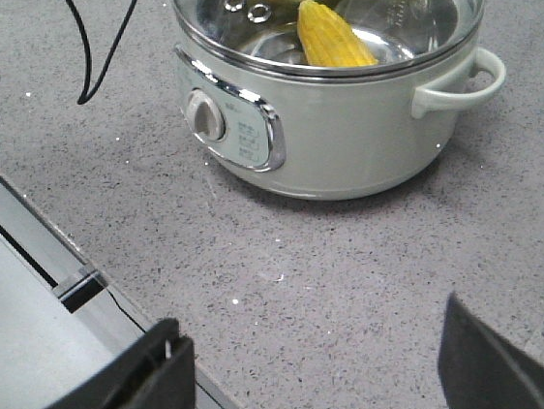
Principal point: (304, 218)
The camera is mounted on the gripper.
Give three numbers, x, y, z, in inches: the position of the bright yellow corn cob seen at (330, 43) relative to the camera, with axes x right, y down, z forward.
Answer:
(0.9, -5.8, 15.9)
